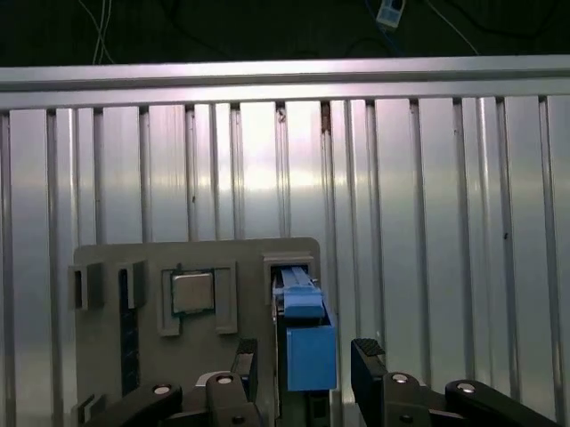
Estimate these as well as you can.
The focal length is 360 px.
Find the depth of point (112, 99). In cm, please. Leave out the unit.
30.8
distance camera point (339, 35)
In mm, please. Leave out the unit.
1156
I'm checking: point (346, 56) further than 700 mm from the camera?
yes
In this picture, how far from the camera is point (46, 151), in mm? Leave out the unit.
305
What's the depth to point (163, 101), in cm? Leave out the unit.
31.0
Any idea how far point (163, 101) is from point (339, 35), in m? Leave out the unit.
1.025
